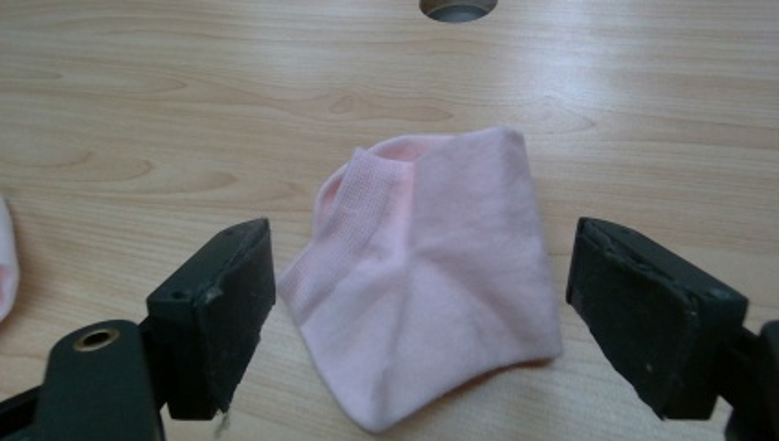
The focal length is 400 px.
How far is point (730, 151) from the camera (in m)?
0.170
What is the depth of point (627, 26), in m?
0.223
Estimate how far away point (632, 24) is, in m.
0.223
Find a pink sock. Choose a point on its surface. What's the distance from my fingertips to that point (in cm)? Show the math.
Where the fingertips would meet: pixel (420, 243), depth ≈ 11.2 cm
Pink sock: pixel (417, 293), depth ≈ 13.5 cm
Forward = object depth − fingertip depth = 13.5 − 11.2 = 2.3 cm
Right of the fingertips ≈ 0.1 cm
Down from the fingertips ≈ 1.8 cm
Straight-line distance = √(forward² + right² + down²) = √(2.3² + 0.1² + 1.8²) = 2.9 cm
